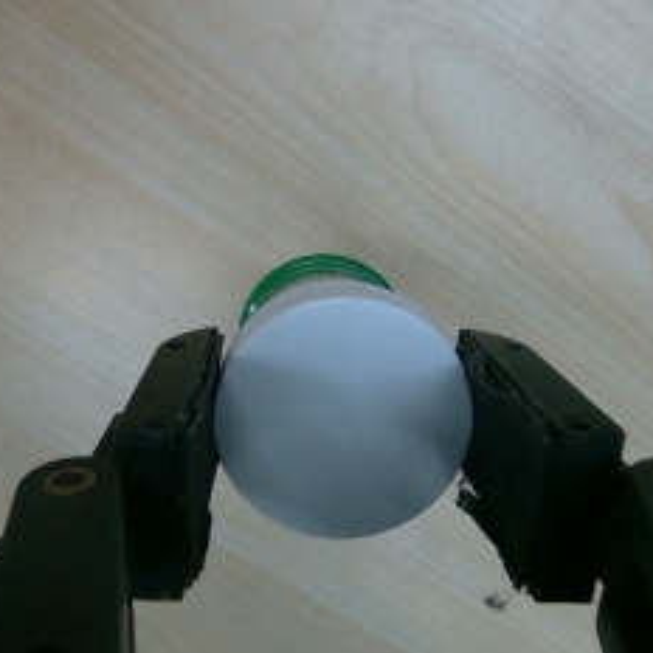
**i need the depth for the small bottle
Give it in meters. Leave out the unit.**
0.09

**To grasp the small bottle, what opening width is needed (meters)? Leave out the unit.**
0.04

